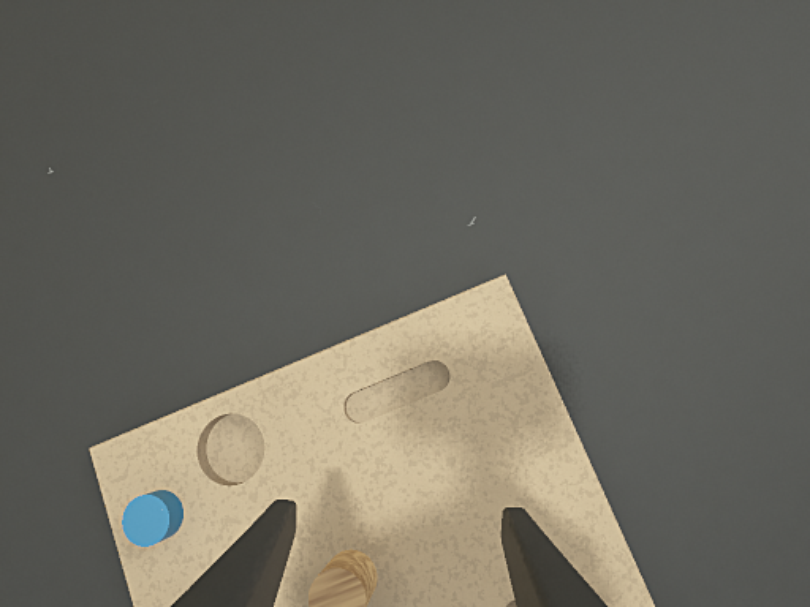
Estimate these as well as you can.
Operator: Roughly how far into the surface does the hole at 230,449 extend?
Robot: 0.6 centimeters
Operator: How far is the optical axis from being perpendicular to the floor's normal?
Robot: 79°
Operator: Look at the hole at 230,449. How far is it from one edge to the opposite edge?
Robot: 2.1 centimeters
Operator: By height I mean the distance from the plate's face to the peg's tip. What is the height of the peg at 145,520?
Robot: 0.8 centimeters
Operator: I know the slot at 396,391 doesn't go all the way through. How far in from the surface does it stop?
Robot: 0.3 centimeters
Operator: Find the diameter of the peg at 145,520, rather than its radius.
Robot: 1.4 centimeters
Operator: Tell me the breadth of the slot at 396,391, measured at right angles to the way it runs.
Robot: 0.9 centimeters
